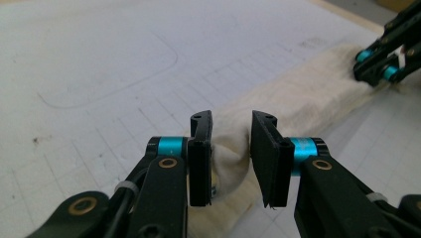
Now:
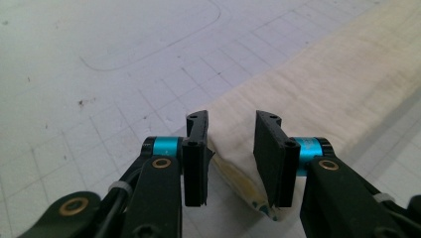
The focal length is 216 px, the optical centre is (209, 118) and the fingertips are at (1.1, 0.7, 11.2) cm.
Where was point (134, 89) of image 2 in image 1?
[92, 128]
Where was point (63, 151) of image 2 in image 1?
[11, 190]
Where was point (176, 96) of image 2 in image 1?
[131, 135]
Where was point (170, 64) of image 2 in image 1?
[128, 105]
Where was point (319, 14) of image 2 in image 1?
[260, 65]
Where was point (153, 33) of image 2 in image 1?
[114, 73]
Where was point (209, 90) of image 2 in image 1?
[162, 130]
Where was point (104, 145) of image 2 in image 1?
[57, 183]
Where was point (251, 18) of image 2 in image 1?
[204, 65]
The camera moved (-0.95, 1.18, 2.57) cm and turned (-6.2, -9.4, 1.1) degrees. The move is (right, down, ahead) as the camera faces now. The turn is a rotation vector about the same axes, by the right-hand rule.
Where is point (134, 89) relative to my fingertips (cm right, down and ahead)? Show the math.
In image 1: (92, 128)
Lens distortion: small
Without the rotation = (92, 128) rotated by (6.2, 9.4, -1.1) degrees = (134, 106)
Disparity in y = 106 - 89 = 17 px
Pixels from centre = 106 - 118 = -12 px
Depth = (focal length * move down - pixels from centre * move ahead) / disparity = (216 * 1.18 - (-12) * 2.57) / 17 = (254.88 - (-30.84)) / 17 = 285.72 / 17 = 16.8 cm
Right of the camera = (x - centre x) * depth / focal length = (134 - 209) * 16.8 / 216 = -5.8 cm
Down from the camera = (y - centre y) * depth / focal length = (89 - 118) * 16.8 / 216 = -2.3 cm
From the fingertips = (right, down, depth) - fingertips = (-5.8, -2.3, 16.8) - (1.1, 0.7, 11.2) = (-6.9, -3.0, 5.6) cm
Between the fingers? no
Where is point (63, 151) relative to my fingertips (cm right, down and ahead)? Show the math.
In image 1: (11, 190)
Lens distortion: small
Without the rotation = (11, 190) rotated by (6.2, 9.4, -1.1) degrees = (73, 161)
Disparity in x = 73 - 63 = 10 px
Pixels from centre = 73 - 209 = -136 px
Depth = (focal length * move right - pixels from centre * move ahead) / disparity = (216 * (-0.95) - (-136) * 2.57) / 10 = (-205.2 - (-349.52)) / 10 = 144.32 / 10 = 14.4 cm
Right of the camera ≈ -9.9 cm
Down from the camera ≈ 2.3 cm
From the fingertips = (right, down, depth) - fingertips = (-9.9, 2.3, 14.4) - (1.1, 0.7, 11.2) = (-11.0, 1.6, 3.2) cm
Between the fingers? no
